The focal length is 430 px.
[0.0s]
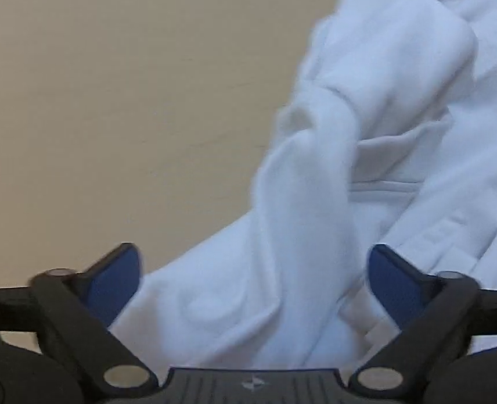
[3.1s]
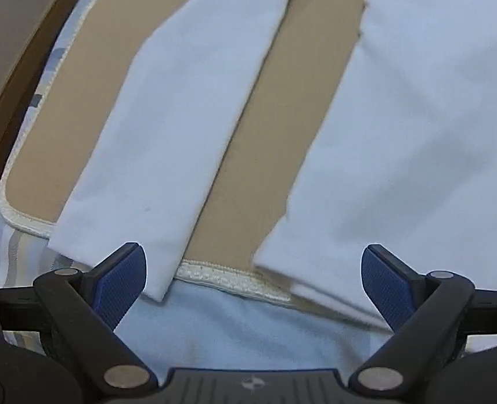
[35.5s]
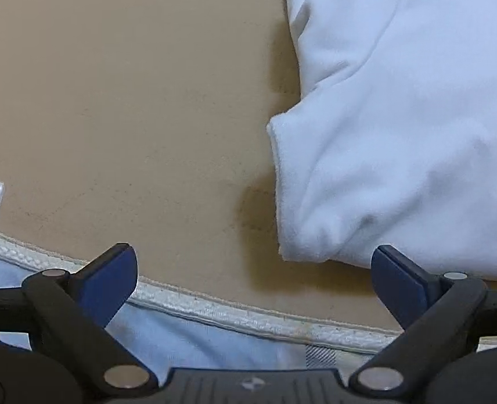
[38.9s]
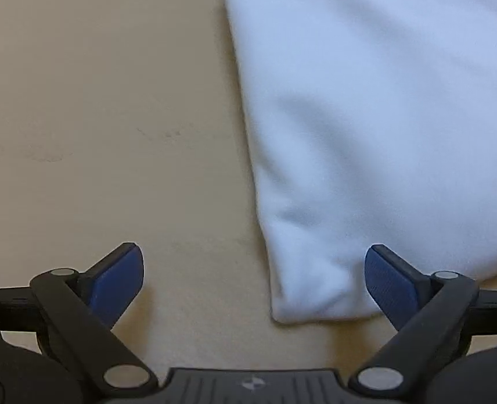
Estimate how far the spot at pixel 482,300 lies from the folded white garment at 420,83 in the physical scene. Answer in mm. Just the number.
107
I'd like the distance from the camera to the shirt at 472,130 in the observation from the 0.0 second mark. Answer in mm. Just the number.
179
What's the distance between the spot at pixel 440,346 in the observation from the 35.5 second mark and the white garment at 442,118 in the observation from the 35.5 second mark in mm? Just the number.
175
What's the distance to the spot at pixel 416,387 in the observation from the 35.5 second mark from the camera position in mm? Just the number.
65
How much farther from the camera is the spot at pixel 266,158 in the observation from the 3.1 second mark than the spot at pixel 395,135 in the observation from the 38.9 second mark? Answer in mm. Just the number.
117
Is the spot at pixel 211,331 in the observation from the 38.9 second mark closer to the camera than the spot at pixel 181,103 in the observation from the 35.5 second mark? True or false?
true
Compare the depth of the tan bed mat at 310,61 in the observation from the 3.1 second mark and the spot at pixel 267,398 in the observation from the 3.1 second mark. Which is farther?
tan bed mat at 310,61 in the observation from the 3.1 second mark
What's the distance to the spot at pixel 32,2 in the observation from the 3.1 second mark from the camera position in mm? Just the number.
1180
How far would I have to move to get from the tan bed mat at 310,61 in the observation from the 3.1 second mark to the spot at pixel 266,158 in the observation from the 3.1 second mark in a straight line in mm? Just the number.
83
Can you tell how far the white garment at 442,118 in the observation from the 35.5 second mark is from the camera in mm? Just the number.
216
